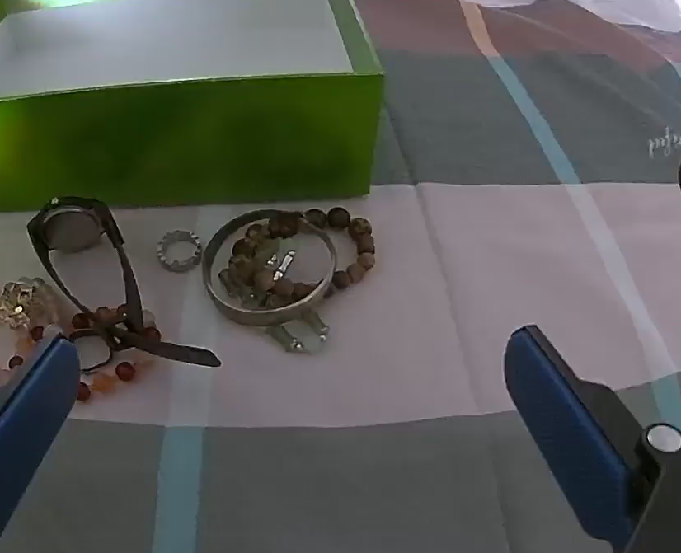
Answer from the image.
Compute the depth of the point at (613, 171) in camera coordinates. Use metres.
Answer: 0.296
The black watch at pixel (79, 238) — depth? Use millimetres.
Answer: 222
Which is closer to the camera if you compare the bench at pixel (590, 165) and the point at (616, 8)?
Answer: bench at pixel (590, 165)
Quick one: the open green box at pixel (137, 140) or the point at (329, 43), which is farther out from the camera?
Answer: point at (329, 43)
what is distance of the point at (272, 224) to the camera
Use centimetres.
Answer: 23.9
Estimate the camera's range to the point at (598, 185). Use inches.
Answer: 11.3
